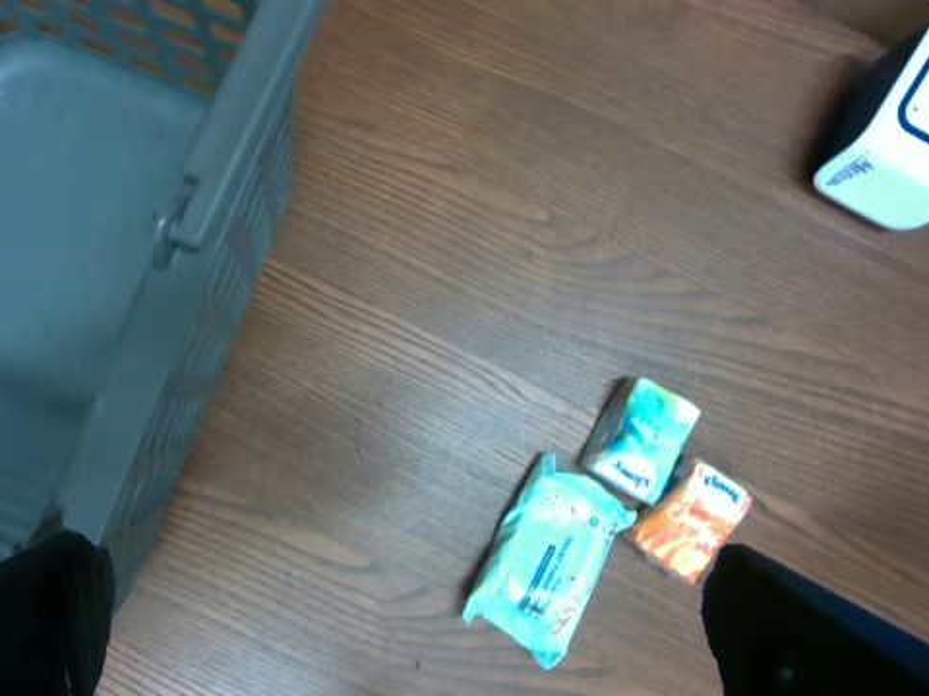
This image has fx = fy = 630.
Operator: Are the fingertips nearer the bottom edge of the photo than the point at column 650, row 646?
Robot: no
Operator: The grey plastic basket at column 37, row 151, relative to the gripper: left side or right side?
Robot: left
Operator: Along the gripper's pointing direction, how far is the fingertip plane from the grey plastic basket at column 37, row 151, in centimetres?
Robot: 36.8 centimetres
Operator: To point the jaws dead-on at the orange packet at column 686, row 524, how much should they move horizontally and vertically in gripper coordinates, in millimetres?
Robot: 191 millimetres to the right; 221 millimetres down
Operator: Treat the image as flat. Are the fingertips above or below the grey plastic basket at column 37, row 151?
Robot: below
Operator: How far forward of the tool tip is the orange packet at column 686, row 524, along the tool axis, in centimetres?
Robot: 25.8 centimetres
